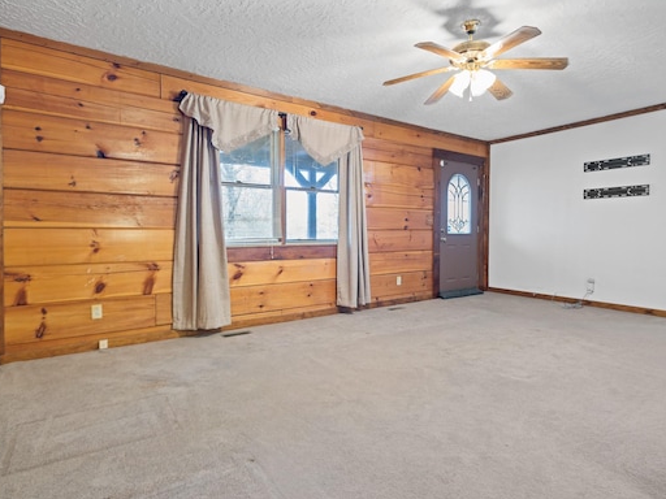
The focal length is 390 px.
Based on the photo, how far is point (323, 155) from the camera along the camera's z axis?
13.9ft

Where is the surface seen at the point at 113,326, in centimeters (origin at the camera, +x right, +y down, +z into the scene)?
(-177, 62, 330)

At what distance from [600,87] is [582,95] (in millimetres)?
222

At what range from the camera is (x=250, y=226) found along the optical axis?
13.1 feet

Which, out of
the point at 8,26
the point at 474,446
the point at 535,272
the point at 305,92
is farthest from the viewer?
the point at 535,272

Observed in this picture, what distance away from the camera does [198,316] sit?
356 centimetres

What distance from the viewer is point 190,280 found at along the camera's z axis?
3542mm

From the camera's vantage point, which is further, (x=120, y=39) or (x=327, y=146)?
(x=327, y=146)

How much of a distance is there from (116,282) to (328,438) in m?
2.35

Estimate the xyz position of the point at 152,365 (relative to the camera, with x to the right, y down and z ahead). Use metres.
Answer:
(-1.26, 0.81, 2.84)

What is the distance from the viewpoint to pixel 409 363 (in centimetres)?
279

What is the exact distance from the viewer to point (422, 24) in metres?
2.60

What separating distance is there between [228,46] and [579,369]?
11.4ft

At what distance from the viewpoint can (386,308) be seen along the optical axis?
4787 mm

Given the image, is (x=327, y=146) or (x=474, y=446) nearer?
(x=474, y=446)

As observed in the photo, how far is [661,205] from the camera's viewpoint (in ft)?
13.6

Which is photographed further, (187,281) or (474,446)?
(187,281)

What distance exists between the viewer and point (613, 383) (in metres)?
2.34

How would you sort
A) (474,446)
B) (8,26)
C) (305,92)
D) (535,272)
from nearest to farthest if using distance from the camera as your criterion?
(474,446) → (8,26) → (305,92) → (535,272)

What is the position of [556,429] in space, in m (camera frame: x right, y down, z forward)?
(1.07, 0.86, 1.83)

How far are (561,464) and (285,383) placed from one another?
60.1 inches

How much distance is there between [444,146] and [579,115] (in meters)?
1.69

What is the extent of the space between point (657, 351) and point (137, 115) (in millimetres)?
4633
